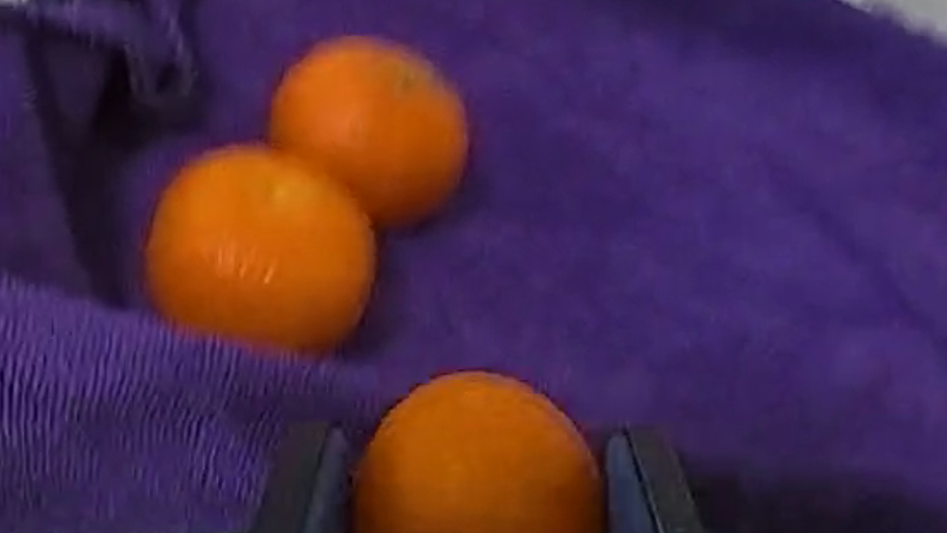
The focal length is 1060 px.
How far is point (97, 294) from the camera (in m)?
0.166
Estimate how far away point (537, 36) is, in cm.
30.6
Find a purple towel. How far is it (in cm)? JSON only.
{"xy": [715, 220], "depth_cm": 27.2}
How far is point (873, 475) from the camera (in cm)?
17.3
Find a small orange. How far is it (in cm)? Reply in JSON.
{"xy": [372, 112], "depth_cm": 20.5}
